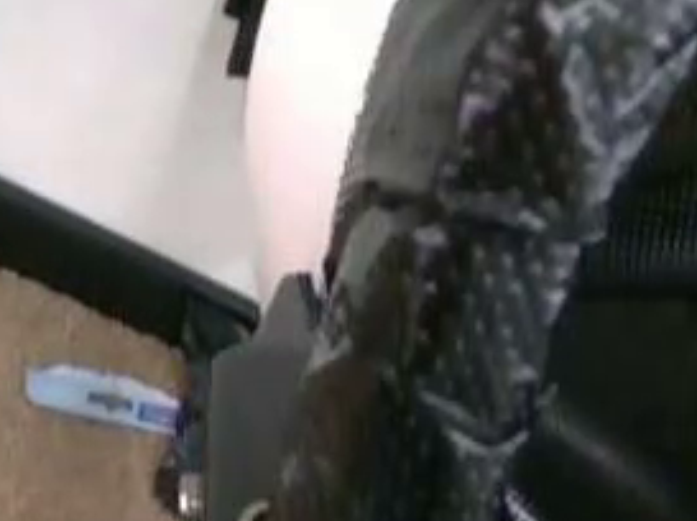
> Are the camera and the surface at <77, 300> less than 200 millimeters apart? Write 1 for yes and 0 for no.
0
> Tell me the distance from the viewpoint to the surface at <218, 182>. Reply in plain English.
Close to 502 millimeters.
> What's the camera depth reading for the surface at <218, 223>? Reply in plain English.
Approximately 522 millimeters.
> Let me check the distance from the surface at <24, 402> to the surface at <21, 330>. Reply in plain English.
It's about 39 millimeters.
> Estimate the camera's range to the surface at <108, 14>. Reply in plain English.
Its depth is about 430 millimeters.
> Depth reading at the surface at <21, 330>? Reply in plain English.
It's roughly 502 millimeters from the lens.
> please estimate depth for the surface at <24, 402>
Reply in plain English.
482 millimeters.
